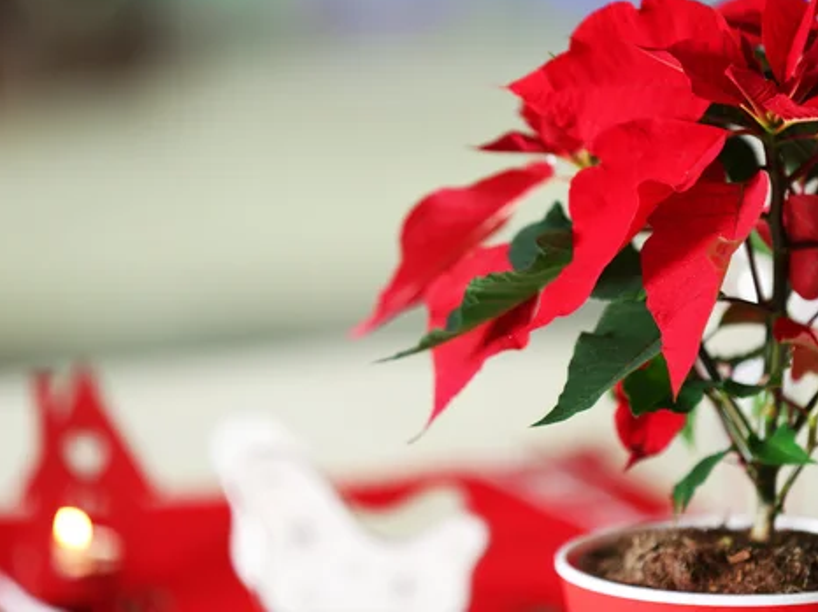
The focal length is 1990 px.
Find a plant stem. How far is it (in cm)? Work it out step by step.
Location: (773, 348)
Endpoints: (766, 540), (773, 141)
Apparent size = √((773 − 766)² + (540 − 141)²) = 399 px
Actual size ≈ 14.2 cm
Depth = focal length × actual size / apparent size = 1990 × 14.2 / 399 = 70.8 cm
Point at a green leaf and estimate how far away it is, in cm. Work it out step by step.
Location: (501, 291)
Endpoints: (385, 360), (571, 242)
Apparent size = √((571 − 385)² + (360 − 242)²) = 220 px
Actual size ≈ 7.3 cm
Depth = focal length × actual size / apparent size = 1990 × 7.3 / 220 = 66.0 cm
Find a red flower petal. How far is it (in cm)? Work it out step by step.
Location: (696, 260)
Endpoints: (671, 386), (722, 183)
Apparent size = √((722 − 671)² + (386 − 183)²) = 209 px
Actual size ≈ 6.6 cm
Depth = focal length × actual size / apparent size = 1990 × 6.6 / 209 = 62.8 cm
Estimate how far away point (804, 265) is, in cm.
70.0
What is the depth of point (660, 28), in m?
0.66
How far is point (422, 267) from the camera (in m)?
0.74
